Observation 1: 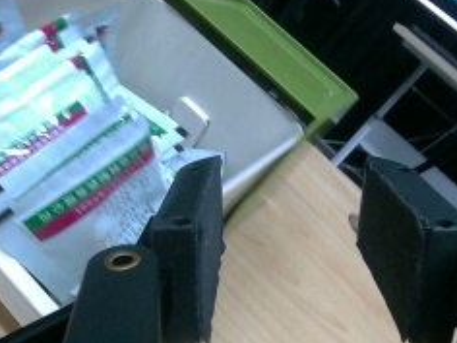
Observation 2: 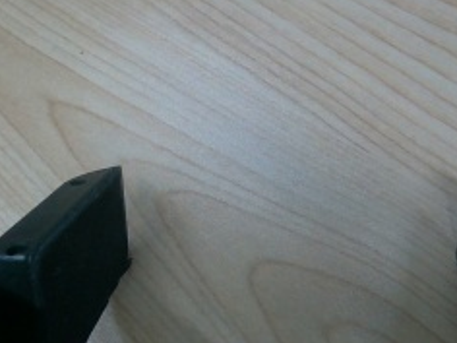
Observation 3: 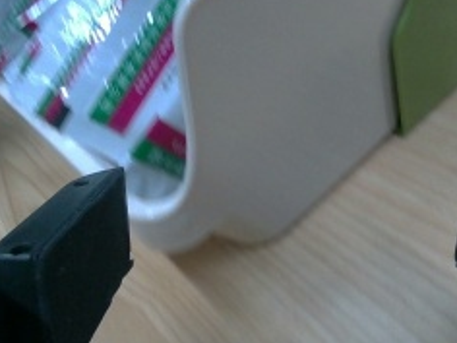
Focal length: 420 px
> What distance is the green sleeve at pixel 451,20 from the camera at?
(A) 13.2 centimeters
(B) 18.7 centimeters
(B)
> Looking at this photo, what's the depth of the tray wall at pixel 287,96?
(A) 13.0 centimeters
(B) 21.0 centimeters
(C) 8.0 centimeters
(A)
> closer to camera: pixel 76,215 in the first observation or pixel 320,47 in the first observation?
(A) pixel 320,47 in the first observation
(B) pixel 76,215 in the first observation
(B)
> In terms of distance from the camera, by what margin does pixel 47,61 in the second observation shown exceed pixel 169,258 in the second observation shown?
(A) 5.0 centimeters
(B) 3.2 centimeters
(B)
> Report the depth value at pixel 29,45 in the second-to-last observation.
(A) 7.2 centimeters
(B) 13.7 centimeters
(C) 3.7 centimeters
(B)
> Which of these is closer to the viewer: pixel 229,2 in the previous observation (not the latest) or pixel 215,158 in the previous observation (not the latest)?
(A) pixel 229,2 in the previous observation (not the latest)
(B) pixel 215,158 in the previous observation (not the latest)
(B)
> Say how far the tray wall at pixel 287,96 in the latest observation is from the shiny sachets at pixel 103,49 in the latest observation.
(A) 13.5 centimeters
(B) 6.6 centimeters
(B)
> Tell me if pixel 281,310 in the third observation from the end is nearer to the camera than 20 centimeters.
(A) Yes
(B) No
(B)
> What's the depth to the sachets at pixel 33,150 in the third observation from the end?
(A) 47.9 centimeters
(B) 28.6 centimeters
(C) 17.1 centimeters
(C)
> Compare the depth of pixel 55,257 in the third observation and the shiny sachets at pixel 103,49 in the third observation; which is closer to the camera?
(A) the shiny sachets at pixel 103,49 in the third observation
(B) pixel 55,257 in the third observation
(B)
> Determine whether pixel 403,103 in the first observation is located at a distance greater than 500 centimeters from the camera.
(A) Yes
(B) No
(B)
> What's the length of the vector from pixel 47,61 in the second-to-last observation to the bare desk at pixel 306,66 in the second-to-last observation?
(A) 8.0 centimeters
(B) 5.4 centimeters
(A)
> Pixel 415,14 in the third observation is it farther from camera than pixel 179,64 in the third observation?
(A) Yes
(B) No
(A)
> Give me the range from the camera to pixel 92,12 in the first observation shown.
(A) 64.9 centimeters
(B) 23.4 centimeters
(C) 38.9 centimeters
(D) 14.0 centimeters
(B)
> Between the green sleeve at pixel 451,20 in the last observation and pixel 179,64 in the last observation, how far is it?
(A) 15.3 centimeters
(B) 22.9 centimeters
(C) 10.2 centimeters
(A)
